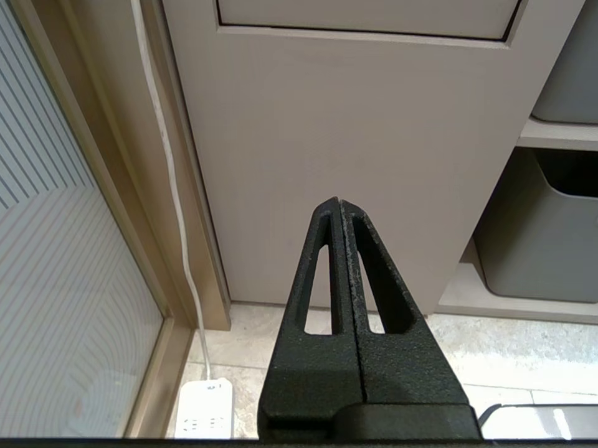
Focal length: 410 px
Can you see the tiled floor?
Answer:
Yes.
